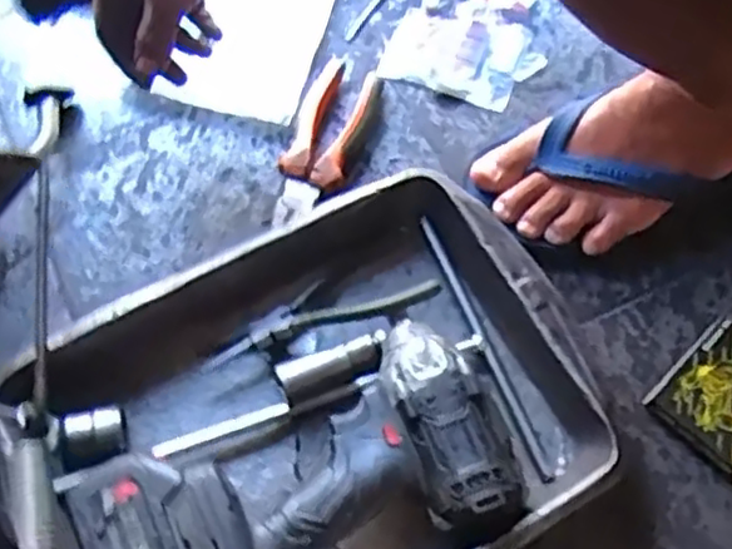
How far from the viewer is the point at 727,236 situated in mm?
592

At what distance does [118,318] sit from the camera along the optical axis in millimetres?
515

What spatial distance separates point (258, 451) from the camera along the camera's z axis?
52.1 centimetres

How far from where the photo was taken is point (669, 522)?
516mm

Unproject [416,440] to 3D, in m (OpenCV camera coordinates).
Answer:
(0.030, 0.097, 0.472)

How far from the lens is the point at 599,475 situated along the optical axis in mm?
479

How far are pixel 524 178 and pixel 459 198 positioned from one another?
57mm

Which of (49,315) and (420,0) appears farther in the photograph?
(420,0)

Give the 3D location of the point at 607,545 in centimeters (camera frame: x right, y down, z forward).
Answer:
(15.0, 16.9, 50.9)

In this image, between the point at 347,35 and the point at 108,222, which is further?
the point at 347,35

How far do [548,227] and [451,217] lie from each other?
0.068 meters

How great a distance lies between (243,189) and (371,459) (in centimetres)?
23.8

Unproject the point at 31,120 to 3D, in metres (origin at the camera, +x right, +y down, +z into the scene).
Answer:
(-0.265, -0.122, 0.624)

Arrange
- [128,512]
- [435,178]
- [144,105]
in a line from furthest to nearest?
[144,105]
[435,178]
[128,512]

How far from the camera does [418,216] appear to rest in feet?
1.884

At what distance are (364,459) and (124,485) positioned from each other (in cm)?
13.8

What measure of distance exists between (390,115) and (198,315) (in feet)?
0.727

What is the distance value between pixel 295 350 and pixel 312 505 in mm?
124

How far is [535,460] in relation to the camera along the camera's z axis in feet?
1.712

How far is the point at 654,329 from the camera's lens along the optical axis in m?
0.568

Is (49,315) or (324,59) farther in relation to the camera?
(324,59)

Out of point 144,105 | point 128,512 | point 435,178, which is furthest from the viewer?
point 144,105

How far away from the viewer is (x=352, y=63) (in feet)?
2.166
